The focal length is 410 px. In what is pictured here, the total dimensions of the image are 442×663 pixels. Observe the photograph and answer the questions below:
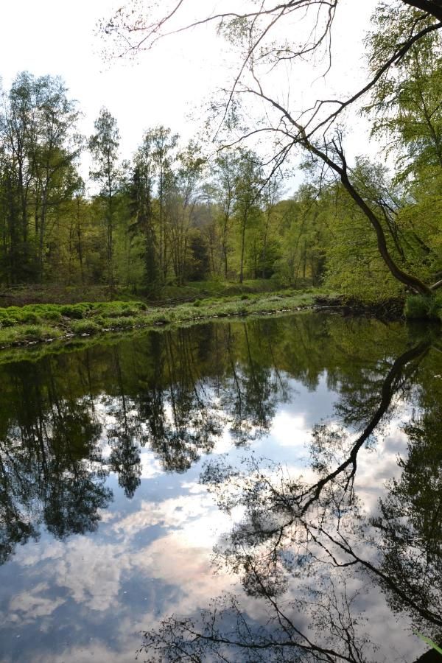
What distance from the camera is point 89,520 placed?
13.1 feet

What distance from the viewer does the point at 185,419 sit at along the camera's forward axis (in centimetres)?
687

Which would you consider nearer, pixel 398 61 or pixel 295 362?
pixel 398 61

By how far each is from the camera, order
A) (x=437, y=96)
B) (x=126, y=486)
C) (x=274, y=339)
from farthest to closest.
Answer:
(x=274, y=339)
(x=437, y=96)
(x=126, y=486)

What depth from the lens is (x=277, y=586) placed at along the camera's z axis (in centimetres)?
295

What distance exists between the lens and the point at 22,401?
27.8ft

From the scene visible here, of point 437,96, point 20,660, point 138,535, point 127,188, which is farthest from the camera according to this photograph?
point 127,188

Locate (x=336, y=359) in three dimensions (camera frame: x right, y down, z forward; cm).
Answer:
(315, 76, 1133)

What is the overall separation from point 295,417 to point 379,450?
1.76 m

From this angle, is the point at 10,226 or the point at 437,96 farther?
the point at 10,226

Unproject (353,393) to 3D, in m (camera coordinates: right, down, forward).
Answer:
(2.53, 1.17, 7.91)

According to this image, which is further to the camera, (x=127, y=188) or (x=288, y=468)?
(x=127, y=188)

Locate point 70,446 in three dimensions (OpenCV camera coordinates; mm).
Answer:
(-2162, 1644, 5945)

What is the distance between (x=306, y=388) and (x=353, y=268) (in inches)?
413

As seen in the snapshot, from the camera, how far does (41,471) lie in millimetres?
5094

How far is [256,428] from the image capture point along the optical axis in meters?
6.39

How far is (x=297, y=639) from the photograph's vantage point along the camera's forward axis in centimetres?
250

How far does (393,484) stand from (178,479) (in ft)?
7.65

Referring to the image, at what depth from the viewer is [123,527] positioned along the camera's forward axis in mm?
3846

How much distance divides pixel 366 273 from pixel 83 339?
12.8 m

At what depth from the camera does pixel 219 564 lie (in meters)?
3.25

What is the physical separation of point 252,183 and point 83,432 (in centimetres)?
657

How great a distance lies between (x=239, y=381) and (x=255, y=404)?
73.8 inches
